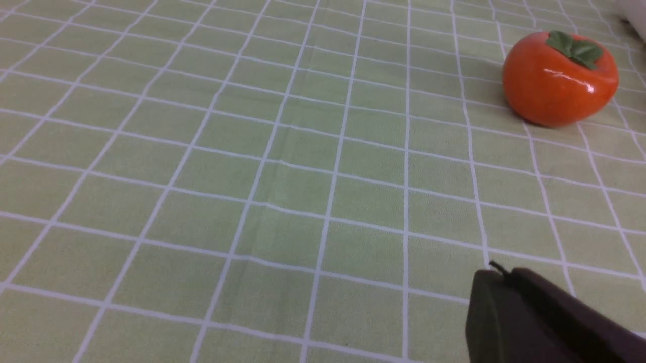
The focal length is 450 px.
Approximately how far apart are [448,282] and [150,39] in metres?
0.292

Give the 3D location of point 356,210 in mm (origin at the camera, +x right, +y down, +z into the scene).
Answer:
(18, 13, 262)

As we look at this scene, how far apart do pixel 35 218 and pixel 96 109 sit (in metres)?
0.093

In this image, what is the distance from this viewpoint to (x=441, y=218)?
0.268m

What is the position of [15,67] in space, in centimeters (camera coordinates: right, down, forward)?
(-21.3, -8.2, 31.2)

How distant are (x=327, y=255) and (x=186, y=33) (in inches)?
9.65

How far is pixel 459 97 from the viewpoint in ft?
1.207

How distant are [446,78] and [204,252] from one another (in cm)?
25.9

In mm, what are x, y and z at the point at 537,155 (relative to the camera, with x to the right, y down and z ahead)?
(151, -23, 327)

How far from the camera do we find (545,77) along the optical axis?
0.319 meters

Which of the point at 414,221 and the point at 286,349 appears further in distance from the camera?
the point at 414,221

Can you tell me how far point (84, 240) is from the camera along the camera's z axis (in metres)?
0.221

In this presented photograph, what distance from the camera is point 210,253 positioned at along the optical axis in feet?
0.743

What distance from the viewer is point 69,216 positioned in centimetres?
23.1

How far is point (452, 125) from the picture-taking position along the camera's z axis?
0.339 m

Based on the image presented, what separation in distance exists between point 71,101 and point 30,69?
0.049 m

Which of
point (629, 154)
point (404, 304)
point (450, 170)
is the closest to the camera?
point (404, 304)

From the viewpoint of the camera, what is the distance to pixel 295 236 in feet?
0.795

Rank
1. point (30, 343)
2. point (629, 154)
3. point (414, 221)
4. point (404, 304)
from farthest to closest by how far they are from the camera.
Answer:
1. point (629, 154)
2. point (414, 221)
3. point (404, 304)
4. point (30, 343)

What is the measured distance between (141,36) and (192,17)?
0.054m

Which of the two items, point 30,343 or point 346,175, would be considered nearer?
point 30,343

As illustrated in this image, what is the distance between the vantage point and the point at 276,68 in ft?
1.180

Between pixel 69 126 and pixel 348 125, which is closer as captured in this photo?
pixel 69 126
